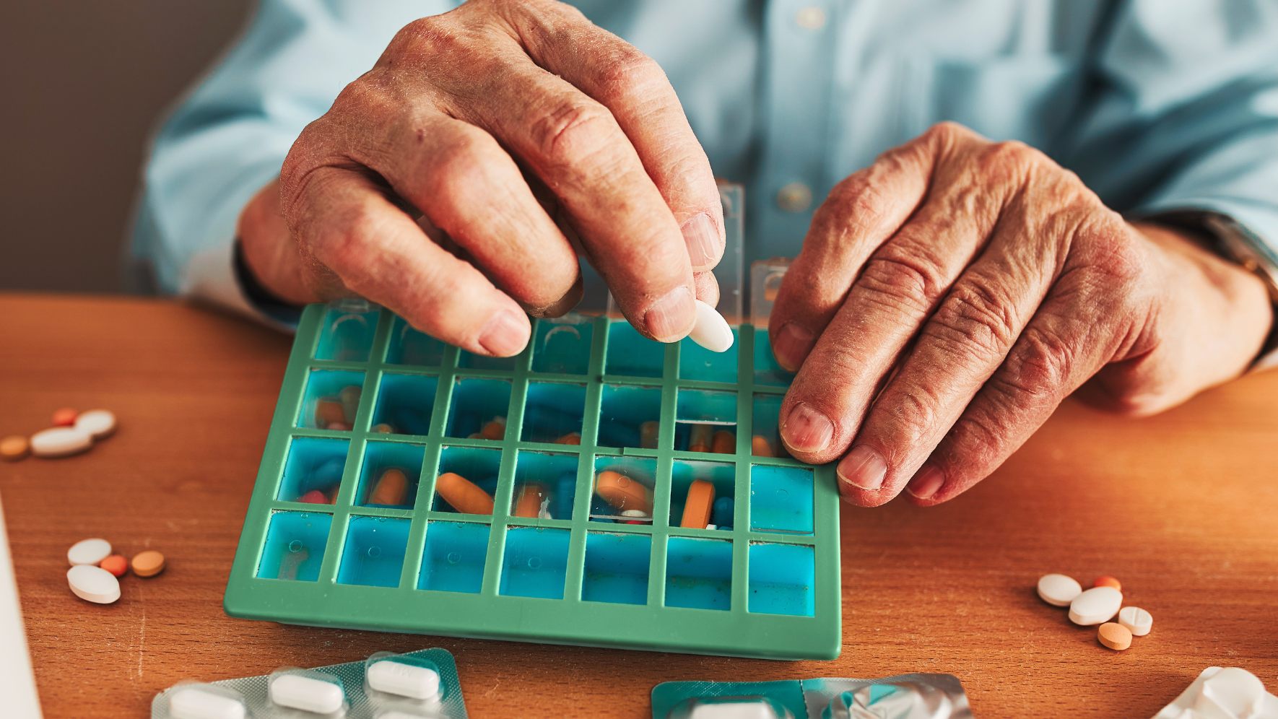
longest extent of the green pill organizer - 18.0 centimetres
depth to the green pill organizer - 29.8 centimetres
